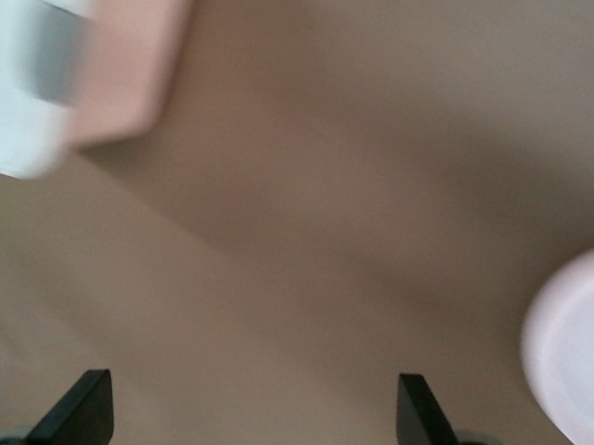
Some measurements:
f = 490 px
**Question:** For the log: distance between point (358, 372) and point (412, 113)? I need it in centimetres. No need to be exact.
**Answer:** 24

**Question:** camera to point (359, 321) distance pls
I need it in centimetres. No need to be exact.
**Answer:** 45

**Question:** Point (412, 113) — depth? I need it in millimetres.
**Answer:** 381

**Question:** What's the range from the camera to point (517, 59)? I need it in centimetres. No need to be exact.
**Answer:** 34

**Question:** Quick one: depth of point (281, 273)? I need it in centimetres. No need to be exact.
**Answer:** 47

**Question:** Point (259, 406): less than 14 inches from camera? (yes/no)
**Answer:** No.

